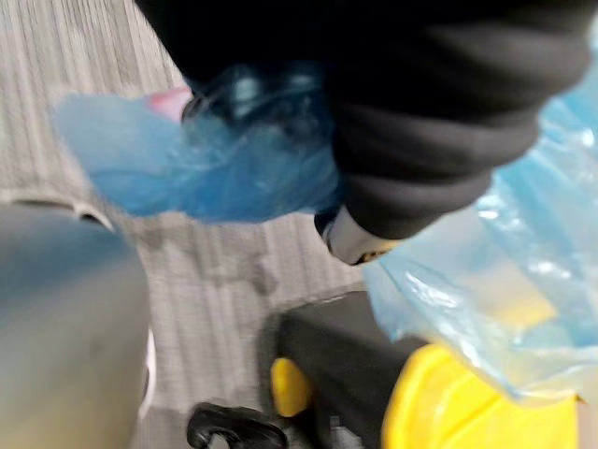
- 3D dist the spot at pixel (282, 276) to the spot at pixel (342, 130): 60 cm.
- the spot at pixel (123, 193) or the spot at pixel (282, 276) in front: The spot at pixel (123, 193).
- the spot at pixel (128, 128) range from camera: 10 cm.
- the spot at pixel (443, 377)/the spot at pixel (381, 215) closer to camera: The spot at pixel (381, 215).
